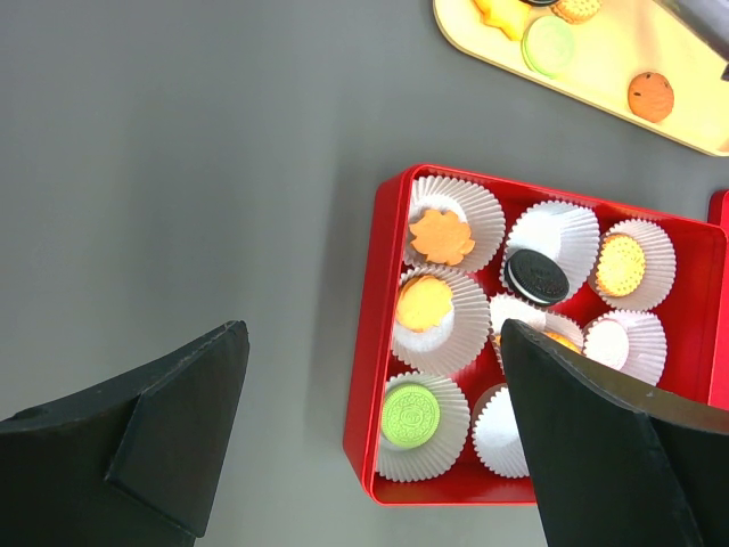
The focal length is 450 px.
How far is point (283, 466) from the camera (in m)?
0.298
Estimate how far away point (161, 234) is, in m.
0.272
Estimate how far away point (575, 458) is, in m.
0.092
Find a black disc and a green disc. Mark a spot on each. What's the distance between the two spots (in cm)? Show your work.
Black disc: pixel (537, 277), depth: about 31.4 cm
Green disc: pixel (410, 415), depth: about 30.9 cm
Gap across the image: about 13.1 cm
Depth gap = 31.4 - 30.9 = 0.5 cm
Distance = sqrt(gap across the image^2 + depth gap^2) = sqrt(13.1^2 + 0.5^2) = 13.1 cm
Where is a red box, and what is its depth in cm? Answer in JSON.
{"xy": [387, 228], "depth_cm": 27.1}
